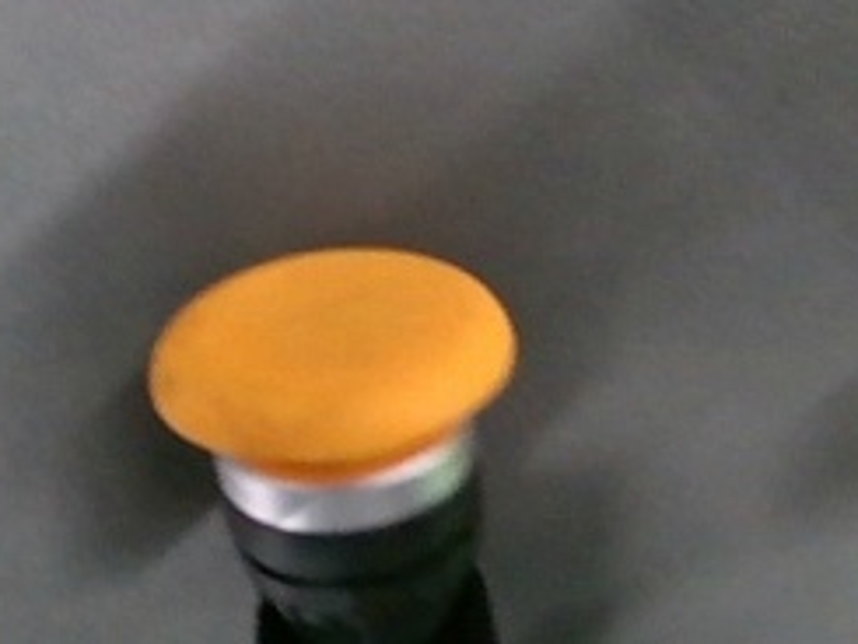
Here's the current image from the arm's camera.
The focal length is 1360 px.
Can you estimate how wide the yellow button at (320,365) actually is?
3.7 cm
